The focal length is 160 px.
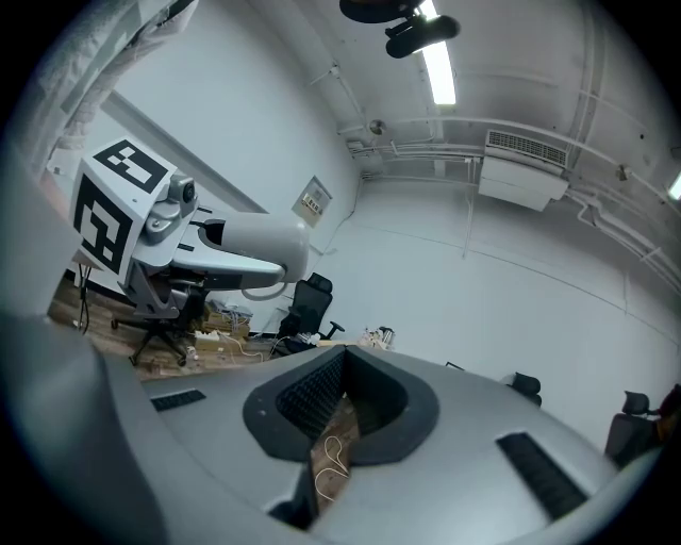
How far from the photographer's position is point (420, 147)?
1610mm

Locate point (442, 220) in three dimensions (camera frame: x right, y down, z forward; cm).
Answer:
(128.1, -63.9, 182.0)

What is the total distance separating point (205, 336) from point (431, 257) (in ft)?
8.230

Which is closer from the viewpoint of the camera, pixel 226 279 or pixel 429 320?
pixel 226 279

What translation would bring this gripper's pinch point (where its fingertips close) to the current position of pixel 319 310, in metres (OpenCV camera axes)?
(-0.272, 0.442, 1.854)

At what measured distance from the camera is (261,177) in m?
1.430

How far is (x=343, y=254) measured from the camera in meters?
2.396

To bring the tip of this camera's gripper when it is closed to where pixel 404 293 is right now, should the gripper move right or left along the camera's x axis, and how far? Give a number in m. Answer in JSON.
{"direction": "right", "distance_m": 0.730}

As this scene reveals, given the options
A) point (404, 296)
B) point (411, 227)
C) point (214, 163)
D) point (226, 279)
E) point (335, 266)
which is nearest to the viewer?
point (226, 279)

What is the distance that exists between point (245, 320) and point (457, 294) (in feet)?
7.594

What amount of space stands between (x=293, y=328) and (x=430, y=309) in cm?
146.5

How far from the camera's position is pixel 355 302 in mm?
2023

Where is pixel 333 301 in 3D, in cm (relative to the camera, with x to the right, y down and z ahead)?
(-11.7, 42.9, 218.1)

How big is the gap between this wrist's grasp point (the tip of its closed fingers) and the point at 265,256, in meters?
0.107

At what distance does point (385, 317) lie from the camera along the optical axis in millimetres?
1777

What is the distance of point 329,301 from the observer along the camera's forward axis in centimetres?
205.9

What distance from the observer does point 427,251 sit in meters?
1.802

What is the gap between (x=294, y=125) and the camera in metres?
1.441

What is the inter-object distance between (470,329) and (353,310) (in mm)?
1335

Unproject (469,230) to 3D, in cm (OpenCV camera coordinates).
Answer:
(150.6, -47.5, 157.7)

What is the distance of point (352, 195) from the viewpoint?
2520 mm

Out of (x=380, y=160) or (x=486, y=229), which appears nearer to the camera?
(x=486, y=229)

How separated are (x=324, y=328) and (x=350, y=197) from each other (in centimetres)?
206.5

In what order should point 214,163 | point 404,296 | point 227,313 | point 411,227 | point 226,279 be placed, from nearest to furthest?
point 226,279
point 214,163
point 227,313
point 404,296
point 411,227

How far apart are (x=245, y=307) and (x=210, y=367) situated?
2.695 ft

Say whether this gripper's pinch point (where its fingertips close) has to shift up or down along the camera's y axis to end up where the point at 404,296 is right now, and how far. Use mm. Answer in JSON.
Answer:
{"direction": "down", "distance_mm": 242}

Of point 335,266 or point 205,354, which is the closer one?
point 205,354
